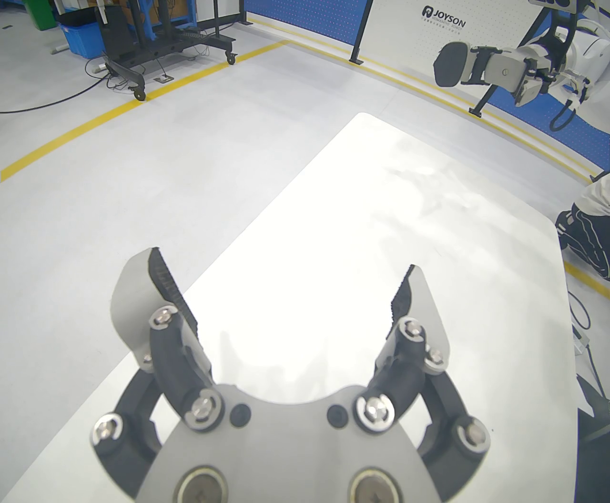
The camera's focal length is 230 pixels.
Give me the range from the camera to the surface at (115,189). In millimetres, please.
1117
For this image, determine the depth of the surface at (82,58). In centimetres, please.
177.7
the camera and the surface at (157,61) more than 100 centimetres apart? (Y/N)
Y.
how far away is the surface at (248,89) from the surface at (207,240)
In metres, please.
1.496
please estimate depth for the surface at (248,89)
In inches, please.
71.4
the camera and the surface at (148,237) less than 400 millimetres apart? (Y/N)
N.
